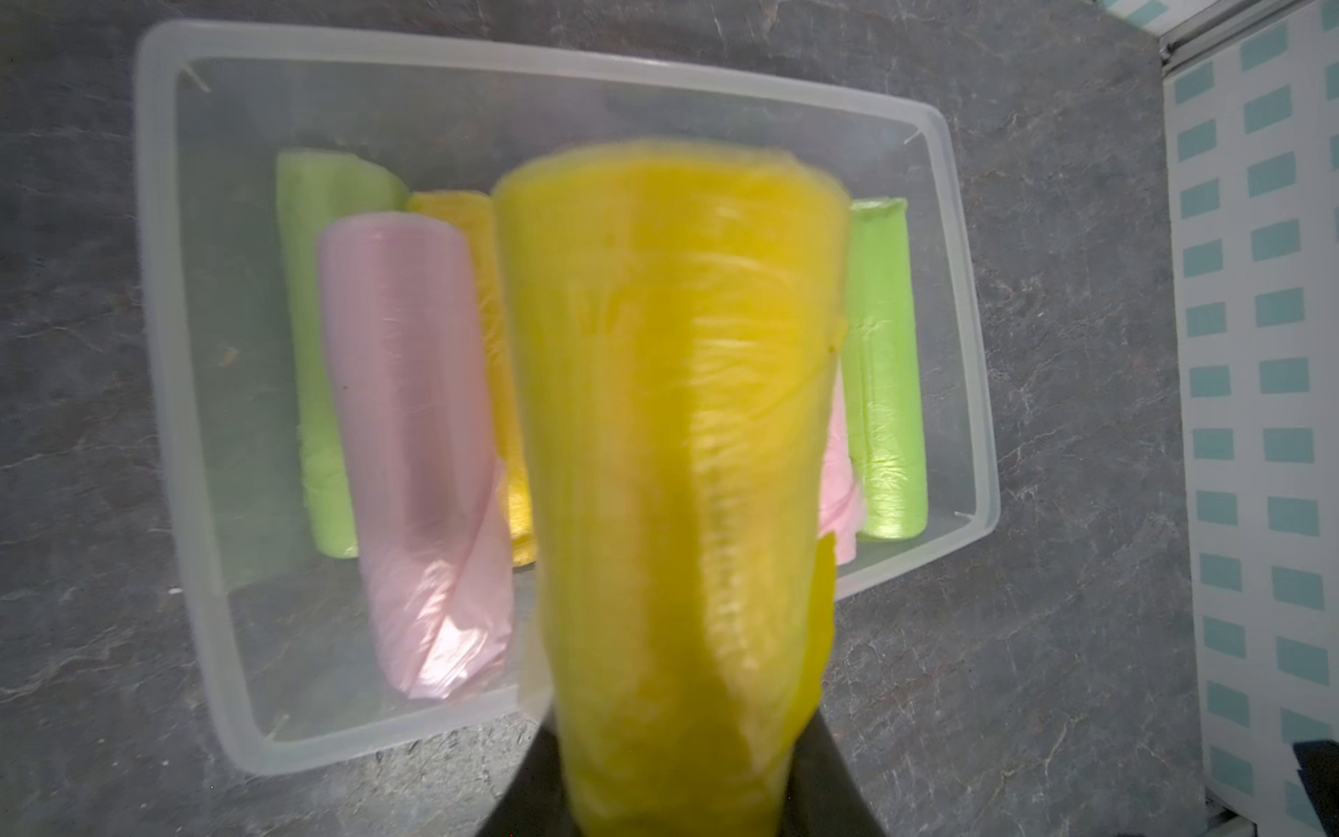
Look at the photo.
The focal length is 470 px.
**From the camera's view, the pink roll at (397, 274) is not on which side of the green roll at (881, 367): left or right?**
Right

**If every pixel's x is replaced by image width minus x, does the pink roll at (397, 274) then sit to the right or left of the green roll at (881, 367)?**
Right

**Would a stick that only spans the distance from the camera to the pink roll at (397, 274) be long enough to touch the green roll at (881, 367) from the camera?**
No

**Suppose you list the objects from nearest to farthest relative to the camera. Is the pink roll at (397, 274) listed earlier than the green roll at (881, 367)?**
Yes

